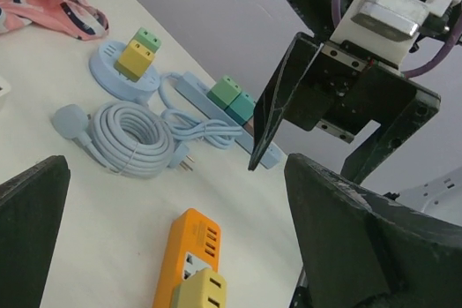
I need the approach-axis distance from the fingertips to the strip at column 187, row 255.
Approx. 2.0 inches
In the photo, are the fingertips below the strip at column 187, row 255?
No
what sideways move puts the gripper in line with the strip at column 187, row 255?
Right: 0.3 inches
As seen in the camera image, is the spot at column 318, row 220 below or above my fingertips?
Below
